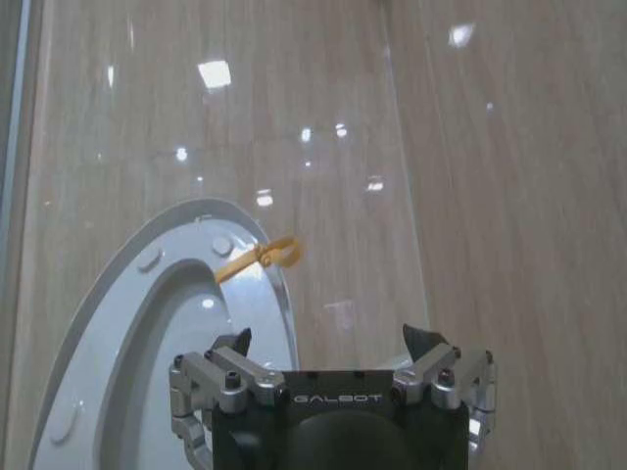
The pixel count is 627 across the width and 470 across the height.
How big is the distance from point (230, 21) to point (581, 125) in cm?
91.4

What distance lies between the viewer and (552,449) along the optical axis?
1.052ft

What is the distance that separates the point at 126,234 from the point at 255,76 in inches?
18.38

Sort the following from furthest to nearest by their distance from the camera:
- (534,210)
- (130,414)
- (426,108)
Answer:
(426,108), (130,414), (534,210)

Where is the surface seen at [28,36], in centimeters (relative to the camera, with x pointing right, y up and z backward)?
(-84.7, 45.0, -93.8)

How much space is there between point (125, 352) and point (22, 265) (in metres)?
0.573

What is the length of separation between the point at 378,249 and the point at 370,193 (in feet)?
0.362

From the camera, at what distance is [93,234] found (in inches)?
32.55

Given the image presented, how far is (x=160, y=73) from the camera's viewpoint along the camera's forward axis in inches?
35.95

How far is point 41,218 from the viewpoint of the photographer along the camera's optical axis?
849mm

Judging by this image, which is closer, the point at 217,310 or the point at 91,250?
the point at 217,310

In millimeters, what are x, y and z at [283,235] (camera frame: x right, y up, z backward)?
(-81, 9, -803)

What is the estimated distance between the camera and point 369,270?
0.766 m

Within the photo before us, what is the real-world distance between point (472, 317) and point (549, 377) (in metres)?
0.168

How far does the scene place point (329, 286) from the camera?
30.15 inches

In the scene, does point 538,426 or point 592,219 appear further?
point 538,426

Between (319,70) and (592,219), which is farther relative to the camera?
(319,70)

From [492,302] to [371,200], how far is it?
41.3 cm

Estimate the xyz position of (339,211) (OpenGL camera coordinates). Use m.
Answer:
(0.059, 0.055, -0.805)

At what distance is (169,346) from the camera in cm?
53.3

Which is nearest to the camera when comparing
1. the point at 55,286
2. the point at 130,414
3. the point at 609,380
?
the point at 609,380

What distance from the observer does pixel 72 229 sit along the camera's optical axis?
834mm

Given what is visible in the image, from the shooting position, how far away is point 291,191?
0.823 metres
